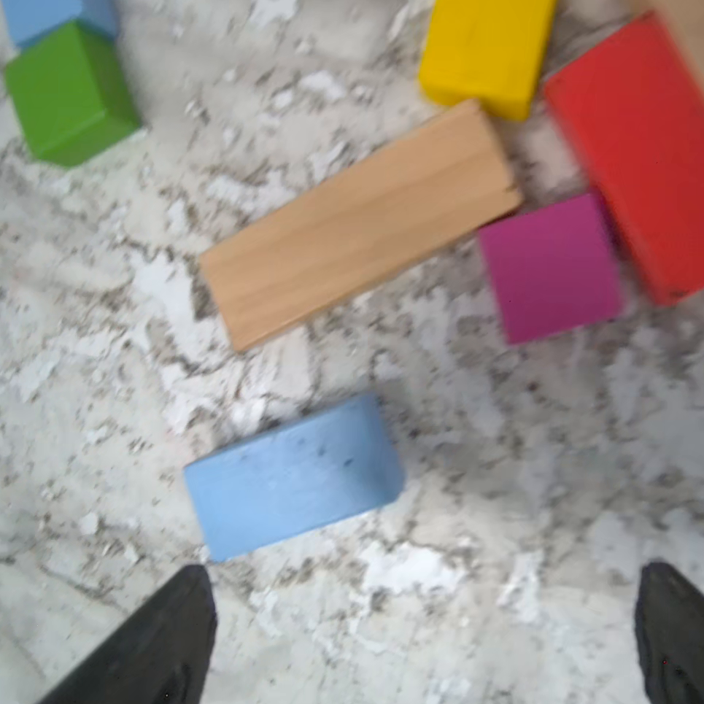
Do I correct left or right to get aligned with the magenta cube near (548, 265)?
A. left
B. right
B
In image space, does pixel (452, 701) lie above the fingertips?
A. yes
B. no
B
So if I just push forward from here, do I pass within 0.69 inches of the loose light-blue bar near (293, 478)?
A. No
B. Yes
A
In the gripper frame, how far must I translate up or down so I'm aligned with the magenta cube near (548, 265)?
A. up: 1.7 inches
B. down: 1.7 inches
A
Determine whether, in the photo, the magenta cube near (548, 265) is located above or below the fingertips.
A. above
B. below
A
